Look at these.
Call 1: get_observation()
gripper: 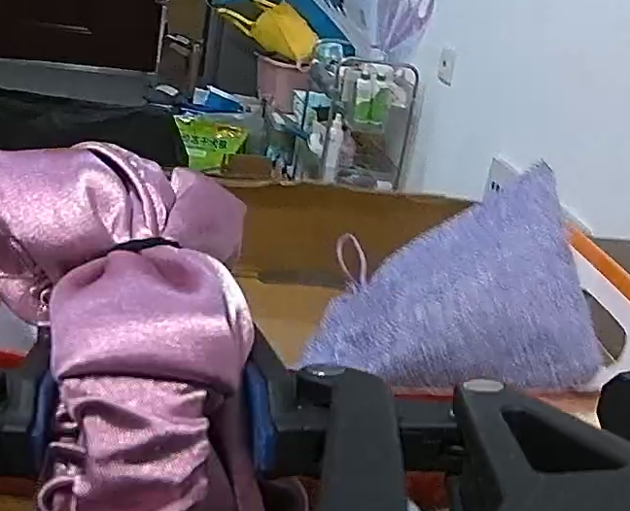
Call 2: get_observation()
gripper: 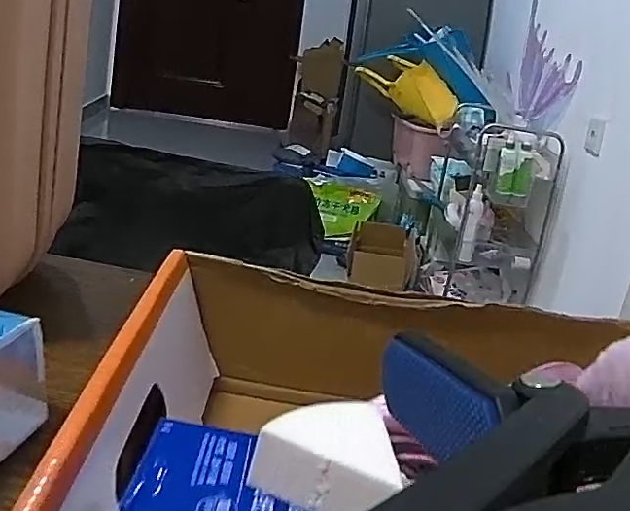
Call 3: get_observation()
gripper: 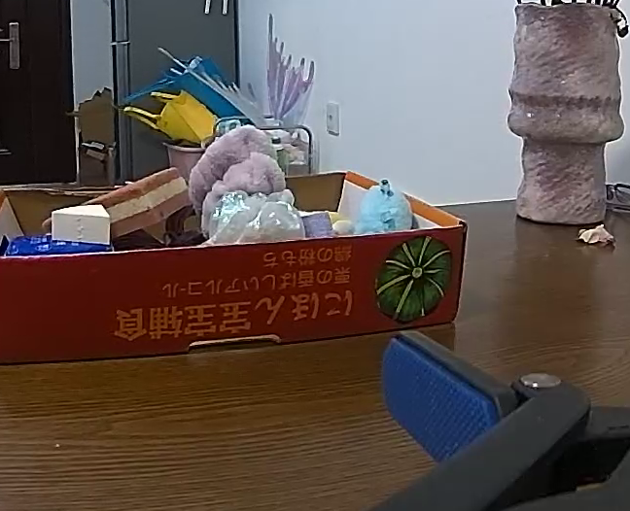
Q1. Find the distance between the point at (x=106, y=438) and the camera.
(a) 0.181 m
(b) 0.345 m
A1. b

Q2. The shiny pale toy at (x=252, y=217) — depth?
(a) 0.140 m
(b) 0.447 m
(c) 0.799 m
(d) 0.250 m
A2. b

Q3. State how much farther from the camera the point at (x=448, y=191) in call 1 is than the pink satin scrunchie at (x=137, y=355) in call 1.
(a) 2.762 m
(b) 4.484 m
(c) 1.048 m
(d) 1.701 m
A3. d

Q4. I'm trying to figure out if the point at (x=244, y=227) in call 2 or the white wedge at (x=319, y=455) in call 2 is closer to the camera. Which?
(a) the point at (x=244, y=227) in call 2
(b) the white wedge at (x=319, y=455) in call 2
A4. b

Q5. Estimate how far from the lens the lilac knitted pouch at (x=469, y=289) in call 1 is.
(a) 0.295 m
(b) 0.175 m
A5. a

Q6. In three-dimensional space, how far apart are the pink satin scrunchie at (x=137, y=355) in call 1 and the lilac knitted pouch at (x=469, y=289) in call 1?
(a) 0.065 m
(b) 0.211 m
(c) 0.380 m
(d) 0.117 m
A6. b

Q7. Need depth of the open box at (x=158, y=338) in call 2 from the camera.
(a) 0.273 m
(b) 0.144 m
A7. a

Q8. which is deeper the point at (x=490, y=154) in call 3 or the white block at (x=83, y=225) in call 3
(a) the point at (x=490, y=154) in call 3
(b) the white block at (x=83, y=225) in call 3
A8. a

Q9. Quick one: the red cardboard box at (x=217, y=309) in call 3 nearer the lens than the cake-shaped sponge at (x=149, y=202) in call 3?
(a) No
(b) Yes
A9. b

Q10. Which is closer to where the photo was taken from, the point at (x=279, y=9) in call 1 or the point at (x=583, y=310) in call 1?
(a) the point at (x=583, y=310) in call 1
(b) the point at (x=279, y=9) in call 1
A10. a

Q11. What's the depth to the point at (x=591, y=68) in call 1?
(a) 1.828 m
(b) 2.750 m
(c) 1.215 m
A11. c

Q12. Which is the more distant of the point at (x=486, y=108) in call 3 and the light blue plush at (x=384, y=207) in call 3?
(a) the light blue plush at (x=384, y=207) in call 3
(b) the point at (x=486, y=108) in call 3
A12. b

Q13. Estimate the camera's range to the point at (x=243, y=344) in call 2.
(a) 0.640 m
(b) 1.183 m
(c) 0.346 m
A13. c

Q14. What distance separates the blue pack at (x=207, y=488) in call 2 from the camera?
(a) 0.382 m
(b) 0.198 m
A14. b

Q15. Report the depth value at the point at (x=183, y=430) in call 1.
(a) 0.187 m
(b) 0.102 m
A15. b

